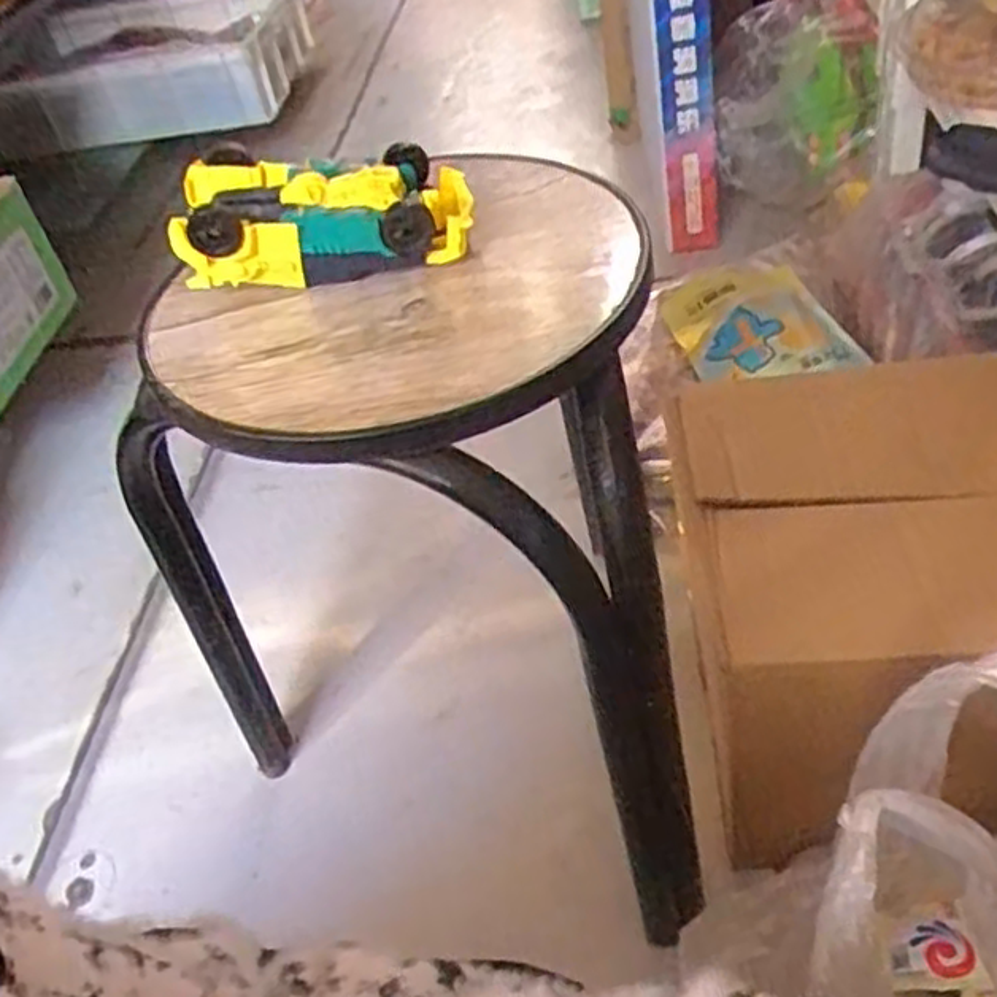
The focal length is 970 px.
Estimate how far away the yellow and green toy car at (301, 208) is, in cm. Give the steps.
Endpoints: (168, 220), (474, 216)
True span ≈ 17.1 cm
Apparent span = √((474 − 168)² + (220 − 216)²) = 306 px
Depth = focal length × true span ÷ apparent span = 970 × 17.1 ÷ 306 = 54.2 cm
